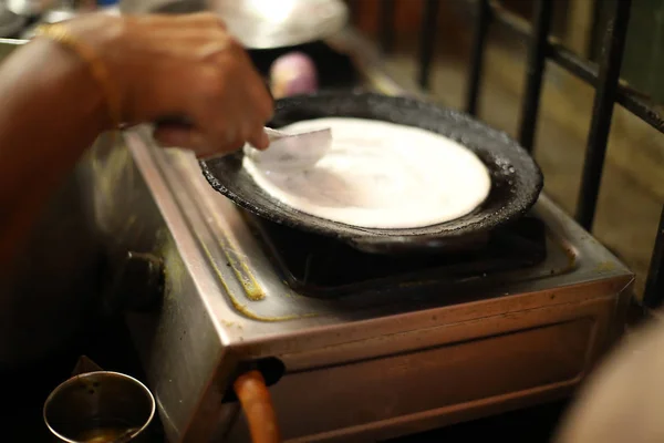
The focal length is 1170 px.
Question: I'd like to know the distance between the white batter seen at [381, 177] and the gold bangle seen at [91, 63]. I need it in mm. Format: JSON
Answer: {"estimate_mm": 291}

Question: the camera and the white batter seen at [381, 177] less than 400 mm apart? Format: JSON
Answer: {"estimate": false}

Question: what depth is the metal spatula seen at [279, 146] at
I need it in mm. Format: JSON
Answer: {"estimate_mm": 936}

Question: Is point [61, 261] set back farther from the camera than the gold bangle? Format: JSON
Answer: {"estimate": true}

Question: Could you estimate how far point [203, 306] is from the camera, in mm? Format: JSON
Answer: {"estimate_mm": 844}

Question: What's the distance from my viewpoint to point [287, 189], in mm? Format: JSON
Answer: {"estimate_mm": 920}

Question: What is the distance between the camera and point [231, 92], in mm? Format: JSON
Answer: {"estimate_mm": 785}

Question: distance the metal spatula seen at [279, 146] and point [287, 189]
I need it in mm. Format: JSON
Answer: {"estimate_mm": 39}

